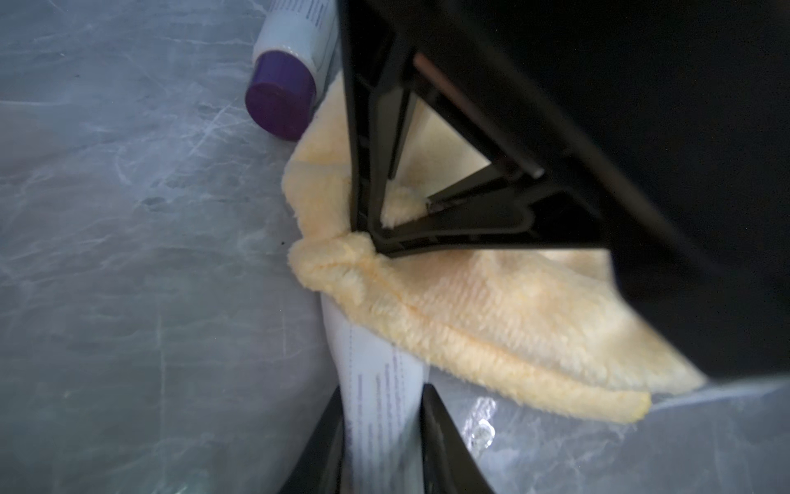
* **gripper line-up move for the yellow cloth seen at x=491, y=307:** Right: 31 mm and up: 34 mm.
* **the white toothpaste tube seen at x=376, y=376 distance to camera:** 82 mm.
* **jaw alignment to the white toothpaste tube seen at x=376, y=376:** Left: 4 mm and up: 18 mm.
* **the yellow cloth seen at x=491, y=307 camera depth:** 83 mm.
